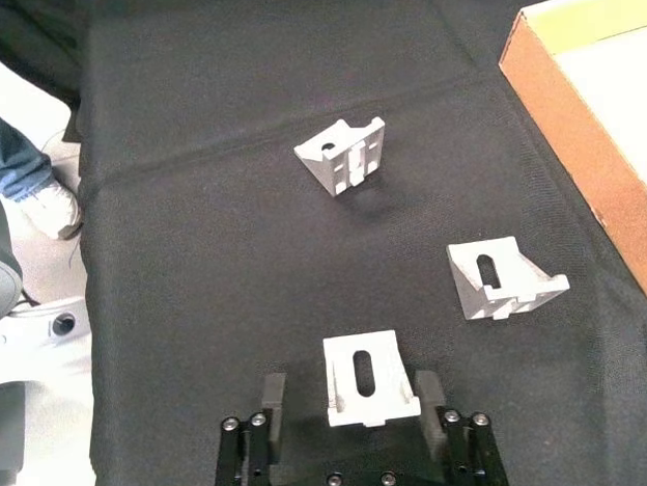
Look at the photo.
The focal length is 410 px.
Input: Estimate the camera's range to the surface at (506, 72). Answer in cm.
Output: 26.2
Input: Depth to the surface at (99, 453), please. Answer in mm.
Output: 193
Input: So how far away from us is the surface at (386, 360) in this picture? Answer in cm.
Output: 18.9
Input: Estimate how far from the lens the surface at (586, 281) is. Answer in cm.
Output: 20.9
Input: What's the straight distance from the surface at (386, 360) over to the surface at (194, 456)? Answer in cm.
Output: 9.9
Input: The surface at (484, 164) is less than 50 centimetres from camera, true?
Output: yes
